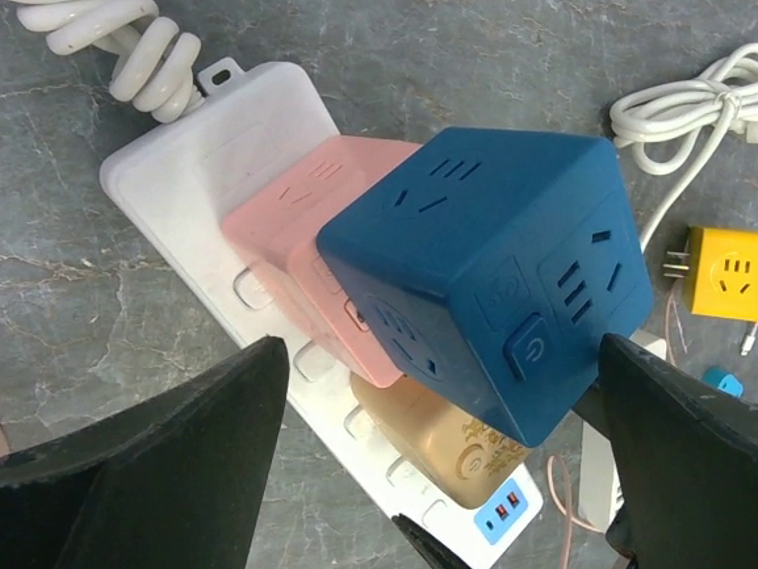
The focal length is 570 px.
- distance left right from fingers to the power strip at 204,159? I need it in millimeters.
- Left: 80 millimeters
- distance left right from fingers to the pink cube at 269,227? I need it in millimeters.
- Left: 53 millimeters
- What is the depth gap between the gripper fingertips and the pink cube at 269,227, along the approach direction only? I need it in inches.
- 1.7 inches
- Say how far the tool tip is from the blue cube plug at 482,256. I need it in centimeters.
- 4.7 centimeters
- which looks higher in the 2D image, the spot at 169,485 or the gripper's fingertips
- The gripper's fingertips
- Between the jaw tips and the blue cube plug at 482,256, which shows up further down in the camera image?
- The jaw tips
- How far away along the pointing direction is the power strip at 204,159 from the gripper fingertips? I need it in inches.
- 2.9 inches
